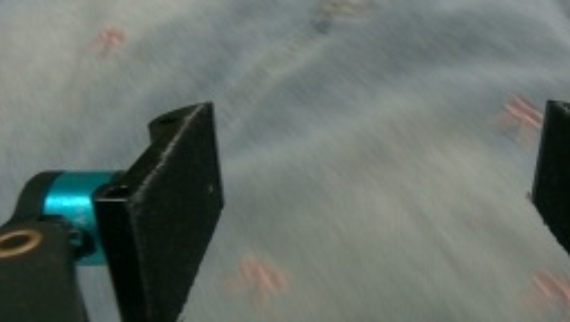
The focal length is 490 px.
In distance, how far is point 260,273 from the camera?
0.152m

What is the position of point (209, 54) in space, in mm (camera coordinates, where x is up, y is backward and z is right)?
(43, -200, -30)

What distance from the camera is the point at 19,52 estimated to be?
0.779ft

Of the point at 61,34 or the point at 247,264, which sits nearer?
the point at 247,264

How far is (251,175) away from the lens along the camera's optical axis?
171mm

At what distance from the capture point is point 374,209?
155 millimetres

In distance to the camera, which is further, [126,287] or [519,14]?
[519,14]

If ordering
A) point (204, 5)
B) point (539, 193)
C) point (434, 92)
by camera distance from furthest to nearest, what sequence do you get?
point (204, 5) > point (434, 92) > point (539, 193)

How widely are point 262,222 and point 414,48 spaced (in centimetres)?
8.5

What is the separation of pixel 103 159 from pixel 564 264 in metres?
0.159

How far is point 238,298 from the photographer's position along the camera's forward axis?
0.488 ft

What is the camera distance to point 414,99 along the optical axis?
0.167 m

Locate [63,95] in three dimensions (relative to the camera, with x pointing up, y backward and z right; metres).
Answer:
(0.027, -0.213, -0.091)

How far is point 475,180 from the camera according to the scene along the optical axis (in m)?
0.149

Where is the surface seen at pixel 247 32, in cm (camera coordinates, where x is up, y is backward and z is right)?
(5.4, -20.6, -1.5)

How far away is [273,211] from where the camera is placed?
0.532 feet

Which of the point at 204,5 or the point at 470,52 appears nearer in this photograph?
the point at 470,52

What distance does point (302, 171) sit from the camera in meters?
0.167

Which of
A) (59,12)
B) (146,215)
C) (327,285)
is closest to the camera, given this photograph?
(146,215)

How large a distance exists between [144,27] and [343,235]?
0.127 meters

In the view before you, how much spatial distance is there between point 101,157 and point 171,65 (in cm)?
4.4

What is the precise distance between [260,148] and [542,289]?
10.1cm

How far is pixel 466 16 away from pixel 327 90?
0.205 feet
